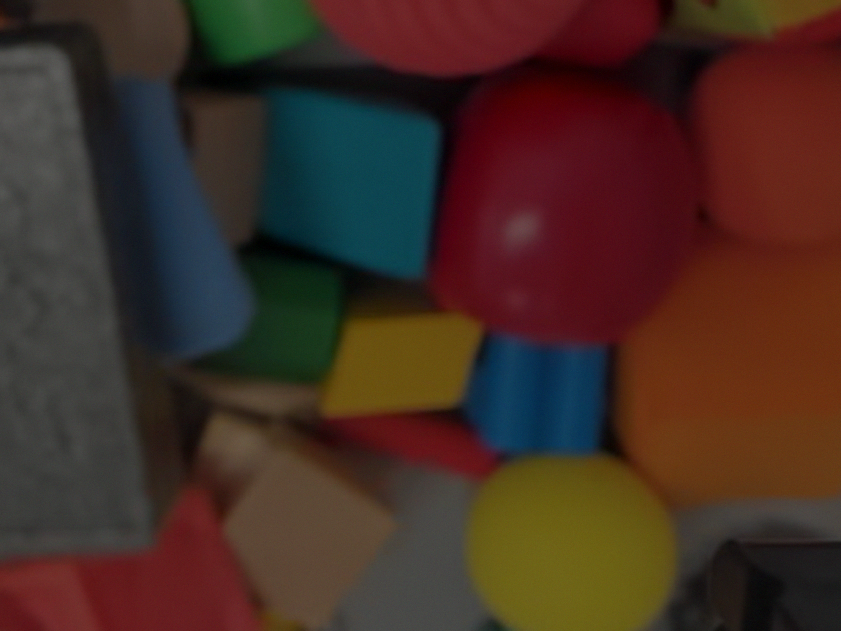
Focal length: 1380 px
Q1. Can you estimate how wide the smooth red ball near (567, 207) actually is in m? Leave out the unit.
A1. 0.069

